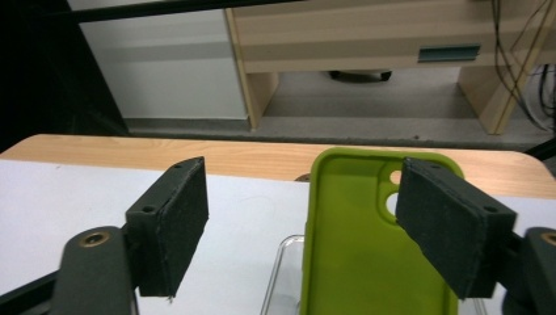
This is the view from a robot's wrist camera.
the spot at pixel (203, 17)/the spot at pixel (353, 79) closer to camera: the spot at pixel (203, 17)
closer: the spot at pixel (400, 103) or the spot at pixel (258, 281): the spot at pixel (258, 281)
the spot at pixel (505, 120) depth estimate: 1.2 m
the spot at pixel (228, 127) distance from viewpoint: 1.6 m
point-to-point distance the spot at pixel (228, 127)–the spot at pixel (400, 103): 1.0 m
